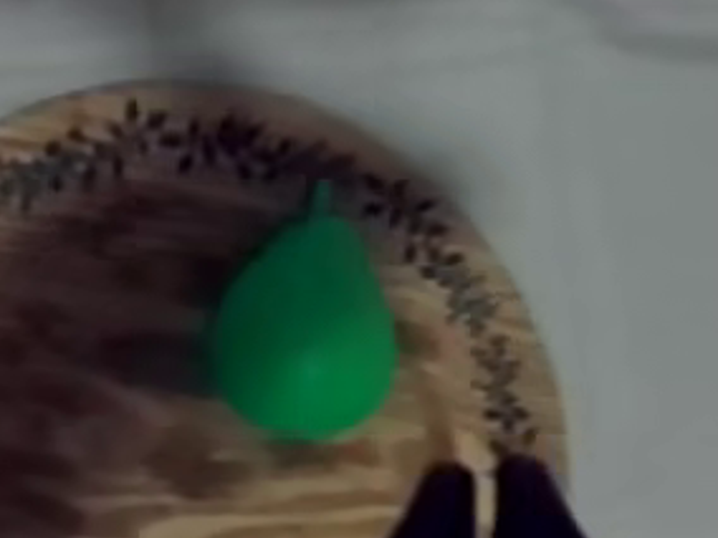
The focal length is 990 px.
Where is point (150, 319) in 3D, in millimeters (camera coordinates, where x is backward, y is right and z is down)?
(-360, -78, 19)

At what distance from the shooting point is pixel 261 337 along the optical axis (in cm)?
32.0

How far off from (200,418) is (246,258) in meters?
0.06

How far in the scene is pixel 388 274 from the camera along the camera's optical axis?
37.6 centimetres

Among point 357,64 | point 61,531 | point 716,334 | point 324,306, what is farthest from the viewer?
point 716,334

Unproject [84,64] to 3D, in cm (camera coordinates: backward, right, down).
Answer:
(-35.1, -10.4, -7.5)

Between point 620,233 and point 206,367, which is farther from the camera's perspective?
point 620,233

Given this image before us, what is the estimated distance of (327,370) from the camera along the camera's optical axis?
0.32m

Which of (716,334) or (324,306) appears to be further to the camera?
(716,334)

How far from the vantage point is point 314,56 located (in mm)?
373

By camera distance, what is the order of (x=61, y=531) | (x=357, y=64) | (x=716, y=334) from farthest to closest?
1. (x=716, y=334)
2. (x=357, y=64)
3. (x=61, y=531)

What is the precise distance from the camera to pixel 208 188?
0.36 metres

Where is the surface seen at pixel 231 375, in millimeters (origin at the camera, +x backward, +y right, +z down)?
(-327, -43, 35)

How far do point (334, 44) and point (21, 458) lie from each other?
0.20 meters

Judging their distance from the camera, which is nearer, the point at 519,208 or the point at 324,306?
the point at 324,306

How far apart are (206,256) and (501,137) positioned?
5.00 inches

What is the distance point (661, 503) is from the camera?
411mm

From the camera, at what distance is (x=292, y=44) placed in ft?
1.22

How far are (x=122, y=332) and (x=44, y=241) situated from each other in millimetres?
44

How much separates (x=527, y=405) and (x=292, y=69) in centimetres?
16.1

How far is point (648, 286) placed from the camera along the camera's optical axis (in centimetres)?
40.8

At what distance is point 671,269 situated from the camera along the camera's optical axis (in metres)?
0.41

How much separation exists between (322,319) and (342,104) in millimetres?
97
